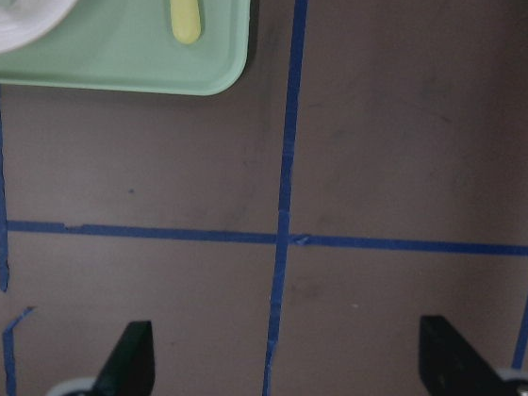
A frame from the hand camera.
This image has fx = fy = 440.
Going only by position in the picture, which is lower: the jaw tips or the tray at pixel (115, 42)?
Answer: In the picture, the jaw tips appear lower than the tray at pixel (115, 42).
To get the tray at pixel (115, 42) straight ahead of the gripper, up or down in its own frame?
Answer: It's up in the gripper's frame.
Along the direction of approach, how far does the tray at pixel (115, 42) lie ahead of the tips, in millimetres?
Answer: Approx. 196mm.
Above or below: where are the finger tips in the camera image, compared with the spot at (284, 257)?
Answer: The finger tips appear below the spot at (284, 257) in the camera image.
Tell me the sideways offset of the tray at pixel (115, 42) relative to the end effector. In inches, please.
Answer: About 4.7in to the left, I think.
